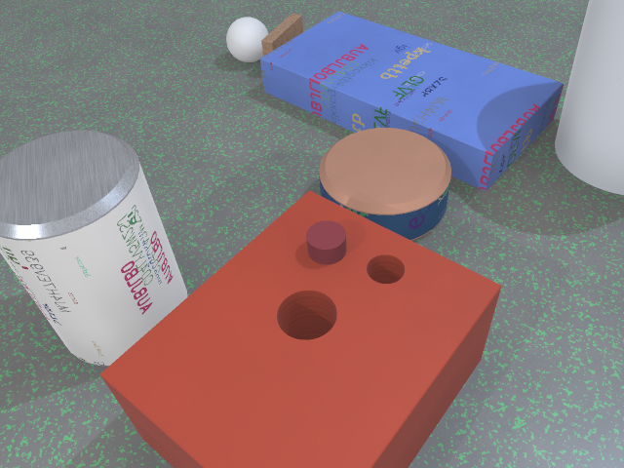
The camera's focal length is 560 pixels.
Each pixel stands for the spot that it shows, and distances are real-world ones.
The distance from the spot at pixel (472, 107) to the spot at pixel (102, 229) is 27.2 cm.
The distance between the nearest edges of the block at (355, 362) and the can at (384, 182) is 2.9 cm.
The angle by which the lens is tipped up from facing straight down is 44 deg.
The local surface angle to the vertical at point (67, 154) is 90 deg.
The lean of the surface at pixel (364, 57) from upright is 90 deg.
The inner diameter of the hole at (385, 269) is 1.8 cm.
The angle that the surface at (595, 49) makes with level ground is 88 deg.
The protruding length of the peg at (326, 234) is 1.1 cm.
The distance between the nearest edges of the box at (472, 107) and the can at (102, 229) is 18.3 cm.
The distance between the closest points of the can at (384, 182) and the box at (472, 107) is 0.8 cm.
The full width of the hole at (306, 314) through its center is 2.7 cm.
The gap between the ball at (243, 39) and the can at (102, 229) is 23.9 cm.
